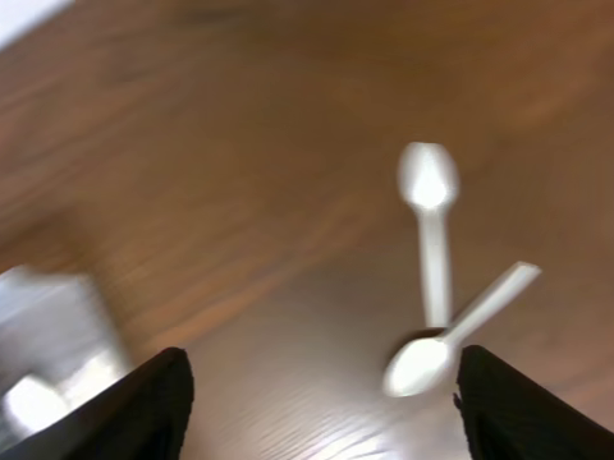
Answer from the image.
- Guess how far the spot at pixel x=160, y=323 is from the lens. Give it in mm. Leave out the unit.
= 392
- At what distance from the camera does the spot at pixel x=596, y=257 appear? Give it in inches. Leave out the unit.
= 14.4
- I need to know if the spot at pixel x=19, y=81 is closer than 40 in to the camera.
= yes
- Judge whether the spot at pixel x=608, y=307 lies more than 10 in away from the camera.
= yes
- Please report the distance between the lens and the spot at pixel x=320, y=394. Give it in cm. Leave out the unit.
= 38.0
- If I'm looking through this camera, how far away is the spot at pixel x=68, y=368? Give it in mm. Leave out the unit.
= 396
